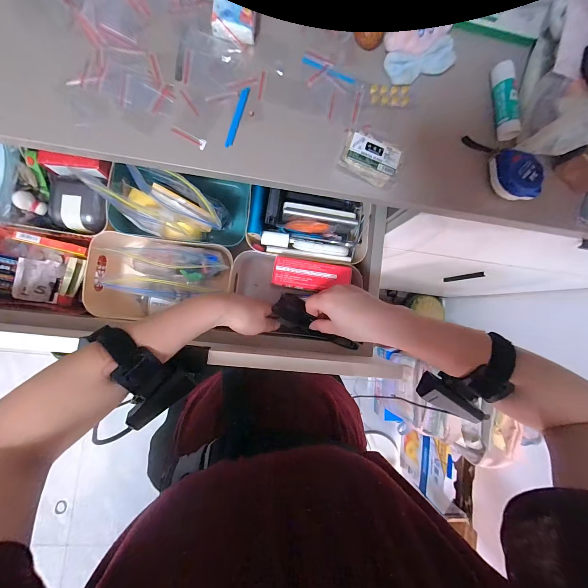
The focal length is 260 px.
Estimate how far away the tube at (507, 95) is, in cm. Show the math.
Opposite edges: (501, 61), (509, 141)
True span: about 10.5 cm
Span in pixels = sqrt((509 - 501)^2 + (141 - 61)^2) = 80 px
Depth = focal length * true span / span in pixels = 260 * 10.5 / 80 = 34.1 cm
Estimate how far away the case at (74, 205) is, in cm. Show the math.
Opposite edges: (77, 178), (77, 233)
True span: about 8.1 cm
Span in pixels = 233 - 178 = 55 px
Depth = focal length * true span / span in pixels = 260 * 8.1 / 55 = 38.3 cm
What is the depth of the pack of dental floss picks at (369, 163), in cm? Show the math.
Opposite edges: (343, 147), (396, 172)
True span: about 7.2 cm
Span in pixels = sqrt((396 - 343)^2 + (172 - 147)^2) = 59 px
Depth = focal length * true span / span in pixels = 260 * 7.2 / 59 = 31.7 cm
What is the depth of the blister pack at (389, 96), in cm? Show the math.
Opposite edges: (369, 95), (410, 96)
True span: about 5.4 cm
Span in pixels = sqrt((410 - 369)^2 + (96 - 95)^2) = 41 px
Depth = focal length * true span / span in pixels = 260 * 5.4 / 41 = 34.2 cm
